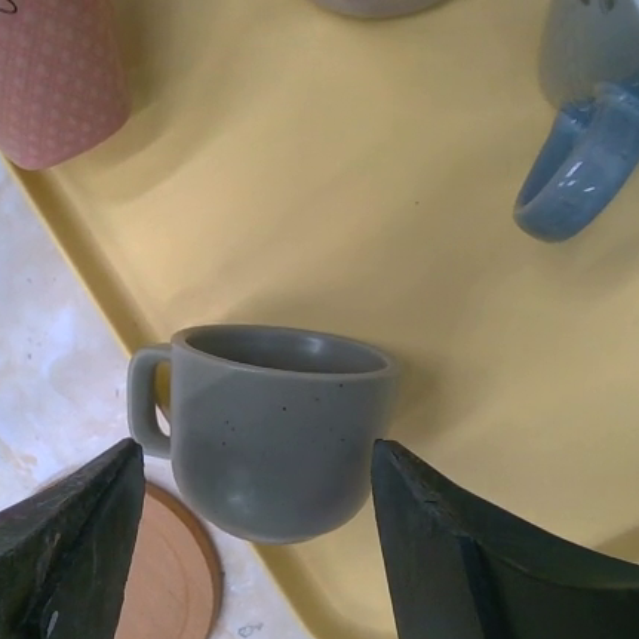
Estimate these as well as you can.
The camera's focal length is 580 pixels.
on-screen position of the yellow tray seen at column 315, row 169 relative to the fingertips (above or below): above
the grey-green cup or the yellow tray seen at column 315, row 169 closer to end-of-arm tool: grey-green cup
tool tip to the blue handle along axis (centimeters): 3.1
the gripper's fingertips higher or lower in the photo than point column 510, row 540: higher
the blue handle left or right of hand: right
